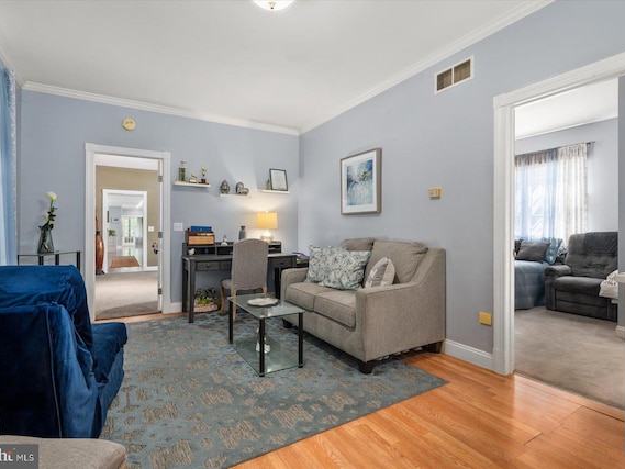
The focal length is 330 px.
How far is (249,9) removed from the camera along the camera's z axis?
94.0 inches

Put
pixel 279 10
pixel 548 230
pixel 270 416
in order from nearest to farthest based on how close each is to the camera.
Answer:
pixel 270 416 < pixel 279 10 < pixel 548 230

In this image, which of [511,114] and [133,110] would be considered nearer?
[511,114]

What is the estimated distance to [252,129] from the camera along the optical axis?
491 centimetres

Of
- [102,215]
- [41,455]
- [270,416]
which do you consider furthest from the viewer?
[102,215]

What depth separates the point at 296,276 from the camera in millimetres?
3733

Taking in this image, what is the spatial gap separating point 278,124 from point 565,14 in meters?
3.62

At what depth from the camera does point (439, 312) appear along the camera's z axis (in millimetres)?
2905

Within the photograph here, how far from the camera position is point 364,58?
3.10 meters

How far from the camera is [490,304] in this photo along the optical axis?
259 cm

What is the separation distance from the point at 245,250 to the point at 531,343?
3102 mm

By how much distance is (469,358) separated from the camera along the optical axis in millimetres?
2730

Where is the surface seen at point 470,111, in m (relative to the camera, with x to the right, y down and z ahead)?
(1.30, -1.01, 2.73)

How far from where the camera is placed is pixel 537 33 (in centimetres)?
230

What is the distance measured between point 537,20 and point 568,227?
386 centimetres

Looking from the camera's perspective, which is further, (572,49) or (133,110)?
(133,110)

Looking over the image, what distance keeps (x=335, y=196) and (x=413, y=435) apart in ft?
10.3

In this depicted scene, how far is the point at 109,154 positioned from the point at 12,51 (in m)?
1.30

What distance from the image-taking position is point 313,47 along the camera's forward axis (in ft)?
9.54

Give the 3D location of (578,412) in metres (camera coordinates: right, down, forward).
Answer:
(1.59, 1.07, 1.98)

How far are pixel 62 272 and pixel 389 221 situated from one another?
289 centimetres

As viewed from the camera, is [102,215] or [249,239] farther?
[102,215]

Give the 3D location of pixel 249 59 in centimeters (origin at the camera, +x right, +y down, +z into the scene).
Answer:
(-59, -164, 312)
